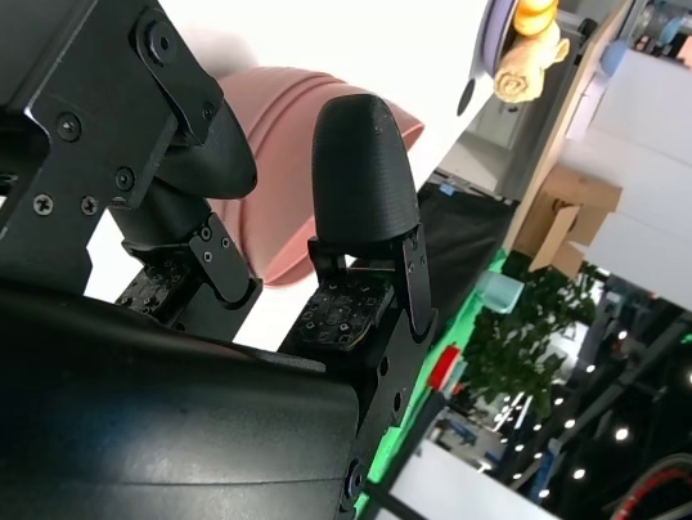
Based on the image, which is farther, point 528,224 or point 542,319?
point 542,319

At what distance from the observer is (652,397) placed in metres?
4.90

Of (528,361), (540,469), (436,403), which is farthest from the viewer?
(540,469)

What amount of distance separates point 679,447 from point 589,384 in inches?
38.53

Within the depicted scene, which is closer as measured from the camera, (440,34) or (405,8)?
(405,8)

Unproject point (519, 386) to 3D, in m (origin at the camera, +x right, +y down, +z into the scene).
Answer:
(1.225, 0.897, 3.516)

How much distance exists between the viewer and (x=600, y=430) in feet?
16.64

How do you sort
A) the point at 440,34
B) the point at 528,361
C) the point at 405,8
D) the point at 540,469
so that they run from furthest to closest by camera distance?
1. the point at 540,469
2. the point at 528,361
3. the point at 440,34
4. the point at 405,8

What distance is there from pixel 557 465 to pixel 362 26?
568.6 centimetres

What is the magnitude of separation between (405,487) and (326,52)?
183.2 centimetres

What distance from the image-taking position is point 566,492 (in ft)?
16.63

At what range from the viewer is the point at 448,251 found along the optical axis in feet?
3.49

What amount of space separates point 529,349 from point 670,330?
2.24 meters

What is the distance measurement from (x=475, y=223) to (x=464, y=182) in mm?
142

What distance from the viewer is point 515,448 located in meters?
5.13

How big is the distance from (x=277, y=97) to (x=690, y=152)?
2125mm

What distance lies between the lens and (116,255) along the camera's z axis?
275 mm

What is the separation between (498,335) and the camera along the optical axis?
3.54 metres

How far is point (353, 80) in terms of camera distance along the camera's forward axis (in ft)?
1.39

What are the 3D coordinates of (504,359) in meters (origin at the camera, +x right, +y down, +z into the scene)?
(1.120, 0.703, 3.512)

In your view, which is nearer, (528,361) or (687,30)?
(687,30)

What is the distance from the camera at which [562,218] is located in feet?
6.51

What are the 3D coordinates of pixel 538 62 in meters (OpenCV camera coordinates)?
(0.249, -0.256, 0.644)
